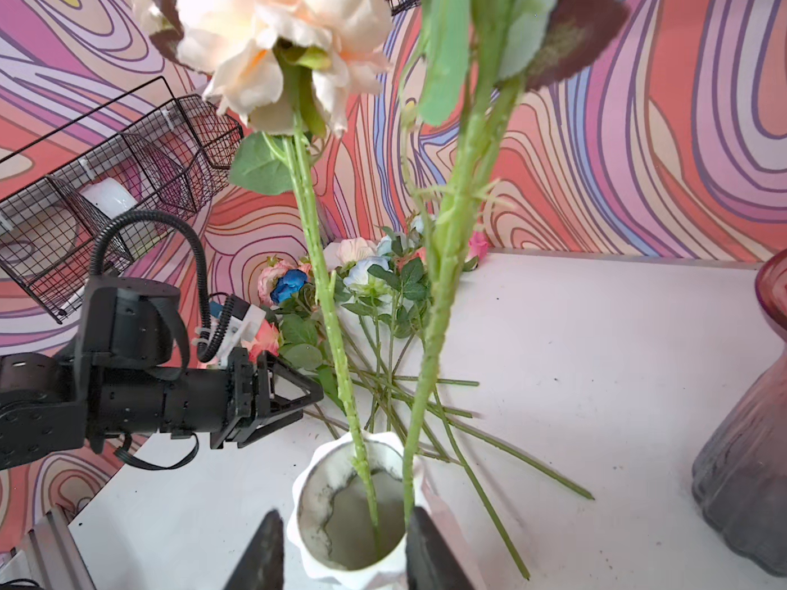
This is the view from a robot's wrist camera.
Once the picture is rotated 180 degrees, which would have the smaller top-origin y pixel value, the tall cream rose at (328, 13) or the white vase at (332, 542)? the white vase
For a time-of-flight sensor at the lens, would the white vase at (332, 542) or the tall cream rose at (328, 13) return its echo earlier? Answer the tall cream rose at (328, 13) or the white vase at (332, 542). the tall cream rose
